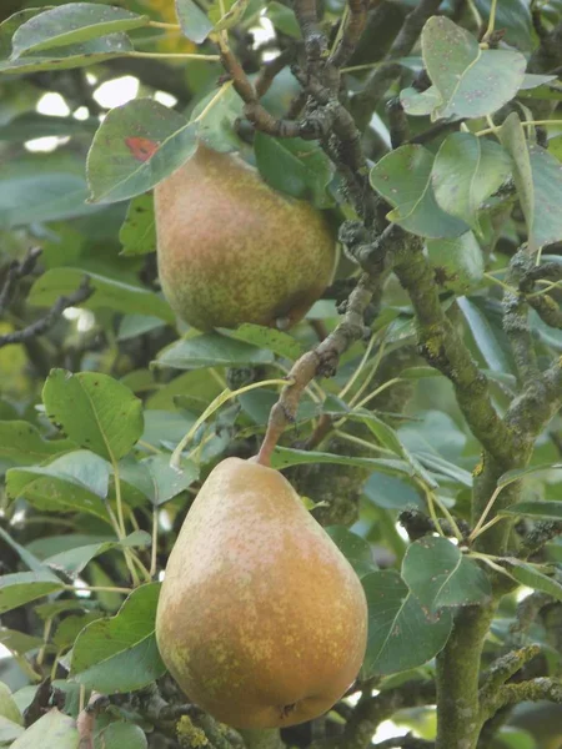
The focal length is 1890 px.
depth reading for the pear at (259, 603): 26.0 inches
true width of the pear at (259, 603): 2.9 inches
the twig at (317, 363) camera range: 28.1 inches
